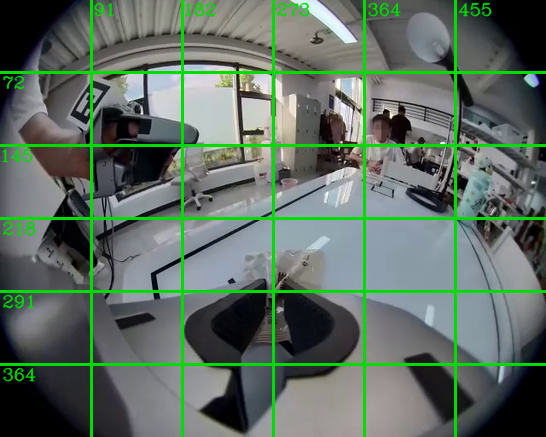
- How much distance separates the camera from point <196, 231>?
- 0.19 meters
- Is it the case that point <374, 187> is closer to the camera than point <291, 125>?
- yes
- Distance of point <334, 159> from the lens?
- 3.72 meters
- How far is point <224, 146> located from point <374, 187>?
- 2.81 meters
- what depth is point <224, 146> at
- 2.38 meters
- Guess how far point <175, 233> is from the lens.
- 1.34 meters
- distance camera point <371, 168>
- 1.09 meters
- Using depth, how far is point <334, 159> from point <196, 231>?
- 4.46 meters
